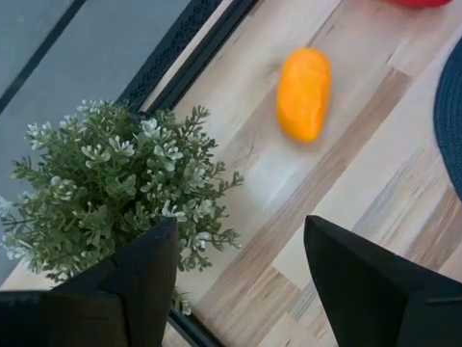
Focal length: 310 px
**If the robot picked up the orange pepper and carried it over to the bushy potted plant, would it move up or down in the image?**
Down.

**Which sideways direction is toward the bushy potted plant for the gripper, left or right?**
Left.

**As pictured, is the orange pepper to the right or the left of the gripper fingers?**
Right.

**Depth check: is the orange pepper closer to or farther from the camera than the bushy potted plant is? Answer closer or farther.**
Farther.

